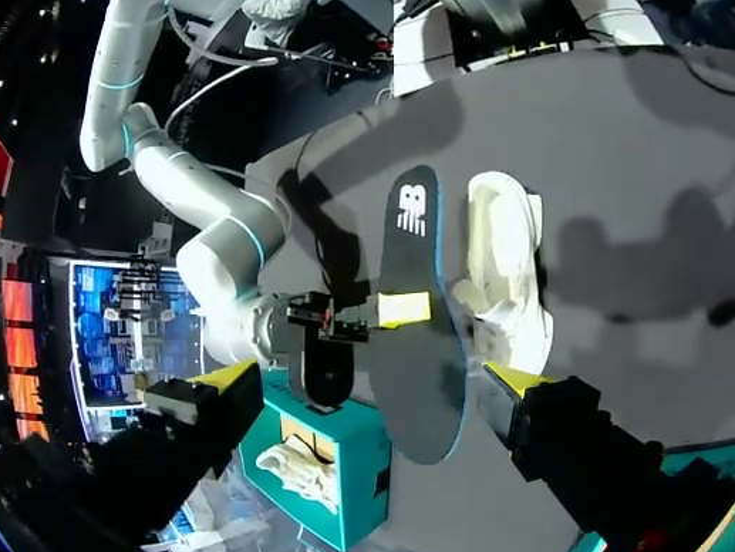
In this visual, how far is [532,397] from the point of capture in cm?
6.8

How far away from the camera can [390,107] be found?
0.537 m

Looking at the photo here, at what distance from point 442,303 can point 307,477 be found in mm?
544

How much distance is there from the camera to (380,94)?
156.4 centimetres

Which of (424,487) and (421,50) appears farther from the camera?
(421,50)

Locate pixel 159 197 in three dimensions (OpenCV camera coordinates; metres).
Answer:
(-0.357, -0.128, 0.412)

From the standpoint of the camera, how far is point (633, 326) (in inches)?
10.65

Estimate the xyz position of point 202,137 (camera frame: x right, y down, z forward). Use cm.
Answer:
(-134.7, -108.7, 197.2)

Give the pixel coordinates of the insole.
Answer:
(415, 396)

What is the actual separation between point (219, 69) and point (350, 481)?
2.970 meters

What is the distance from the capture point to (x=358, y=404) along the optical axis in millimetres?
552

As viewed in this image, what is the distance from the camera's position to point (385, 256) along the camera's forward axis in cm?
27.5

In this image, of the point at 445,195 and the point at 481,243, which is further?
the point at 445,195

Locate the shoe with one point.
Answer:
[508, 276]

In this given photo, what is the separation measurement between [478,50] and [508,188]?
29.77 inches

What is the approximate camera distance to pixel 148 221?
1.778 meters

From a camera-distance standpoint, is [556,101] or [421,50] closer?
[556,101]

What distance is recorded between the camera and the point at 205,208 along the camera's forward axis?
40.1 centimetres

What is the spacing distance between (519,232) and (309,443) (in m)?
0.654
